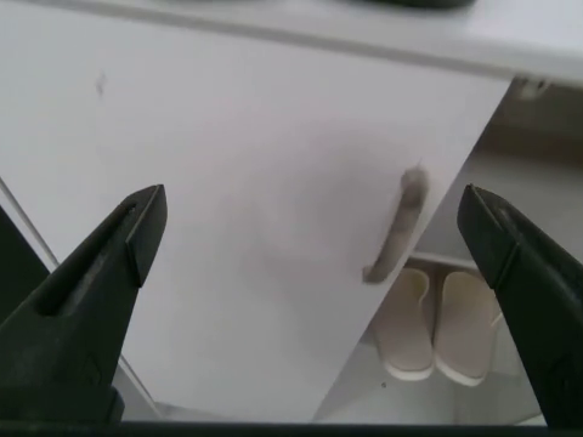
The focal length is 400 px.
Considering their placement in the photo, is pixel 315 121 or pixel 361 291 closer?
pixel 315 121

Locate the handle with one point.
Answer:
[395, 225]

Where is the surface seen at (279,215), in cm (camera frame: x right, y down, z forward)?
(-0.8, -0.2, 27.9)

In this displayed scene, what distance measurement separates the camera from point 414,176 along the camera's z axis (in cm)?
22.8

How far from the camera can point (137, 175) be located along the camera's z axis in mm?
266

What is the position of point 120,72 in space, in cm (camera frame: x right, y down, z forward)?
(-8.9, -7.6, 20.4)

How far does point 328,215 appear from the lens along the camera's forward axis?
27.1 centimetres

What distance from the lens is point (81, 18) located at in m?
0.184

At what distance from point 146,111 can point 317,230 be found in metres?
0.137

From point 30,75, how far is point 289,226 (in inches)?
7.11

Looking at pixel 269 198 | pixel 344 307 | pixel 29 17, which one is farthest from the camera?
pixel 344 307

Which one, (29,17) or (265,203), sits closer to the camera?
(29,17)

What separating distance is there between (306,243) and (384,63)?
0.508ft

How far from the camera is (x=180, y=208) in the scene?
0.289 m

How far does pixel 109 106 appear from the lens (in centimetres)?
22.3

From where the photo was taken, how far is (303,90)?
19.6cm

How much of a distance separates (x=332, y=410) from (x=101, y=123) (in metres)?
0.650

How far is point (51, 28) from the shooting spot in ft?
0.626
